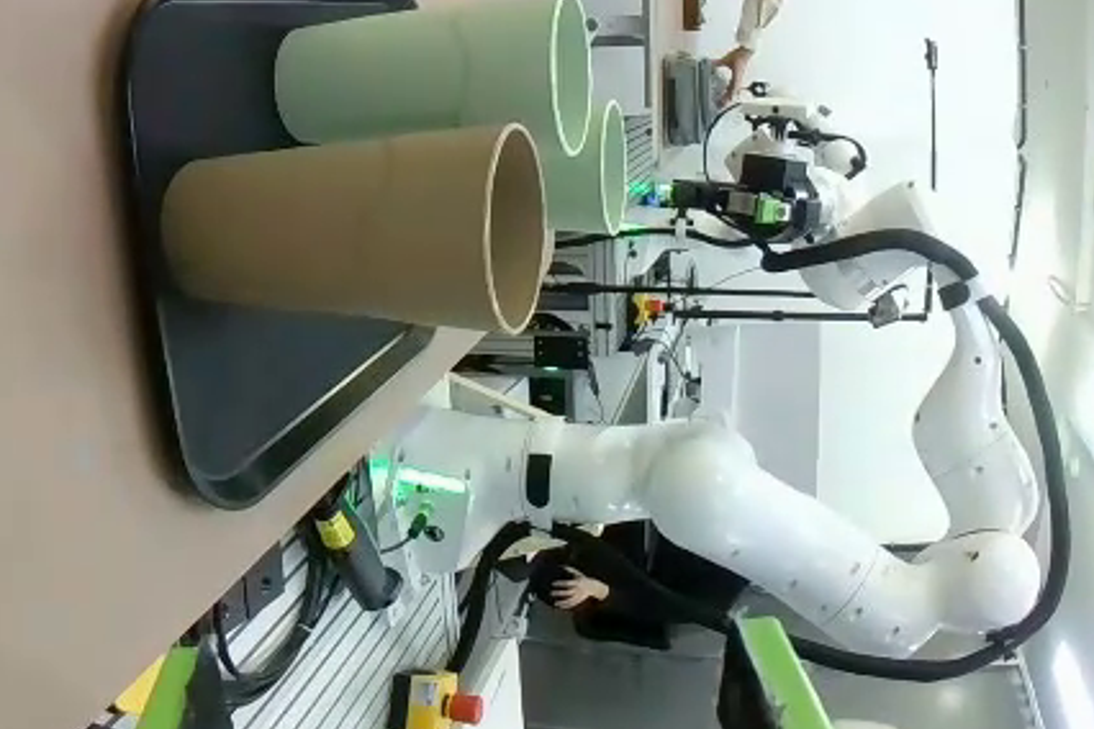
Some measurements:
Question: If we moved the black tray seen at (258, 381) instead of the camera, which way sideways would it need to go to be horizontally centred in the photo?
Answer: right

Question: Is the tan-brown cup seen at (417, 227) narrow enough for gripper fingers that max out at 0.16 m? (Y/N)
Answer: Y

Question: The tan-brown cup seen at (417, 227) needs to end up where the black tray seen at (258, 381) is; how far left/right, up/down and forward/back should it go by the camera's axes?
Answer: left by 0.095 m, down by 0.065 m, forward by 0.133 m

